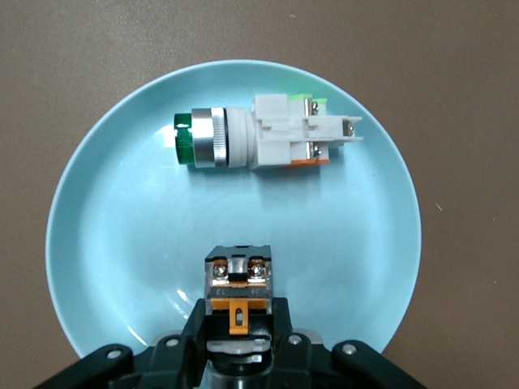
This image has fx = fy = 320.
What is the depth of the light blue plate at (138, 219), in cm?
15.6
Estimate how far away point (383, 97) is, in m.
0.18
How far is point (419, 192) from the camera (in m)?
0.19
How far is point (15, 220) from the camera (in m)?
0.15
